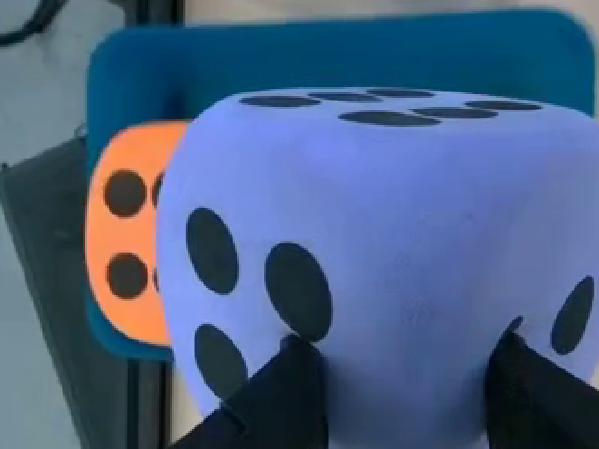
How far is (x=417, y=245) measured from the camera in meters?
0.083

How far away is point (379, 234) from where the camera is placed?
0.083m

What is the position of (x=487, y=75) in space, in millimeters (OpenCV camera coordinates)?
(70, -56, 216)

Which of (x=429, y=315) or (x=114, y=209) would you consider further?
(x=114, y=209)

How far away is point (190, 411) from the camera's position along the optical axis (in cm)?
29.8

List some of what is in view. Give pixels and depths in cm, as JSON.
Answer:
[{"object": "soft purple dotted die", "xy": [397, 230], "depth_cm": 8.3}, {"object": "orange dotted die", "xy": [123, 238], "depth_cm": 21.3}]

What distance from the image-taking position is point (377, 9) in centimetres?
26.8

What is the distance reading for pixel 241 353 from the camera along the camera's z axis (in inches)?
4.27

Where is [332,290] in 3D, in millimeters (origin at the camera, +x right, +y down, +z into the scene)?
(5, 10, 89)

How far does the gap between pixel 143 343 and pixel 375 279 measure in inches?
6.45

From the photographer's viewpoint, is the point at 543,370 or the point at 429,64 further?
the point at 429,64

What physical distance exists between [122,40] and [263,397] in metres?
0.184

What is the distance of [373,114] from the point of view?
0.106 m

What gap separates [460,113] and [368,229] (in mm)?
43

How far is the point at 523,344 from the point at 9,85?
1497 millimetres

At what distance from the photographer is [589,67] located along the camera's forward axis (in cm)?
18.5

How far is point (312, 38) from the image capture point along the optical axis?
0.711 ft
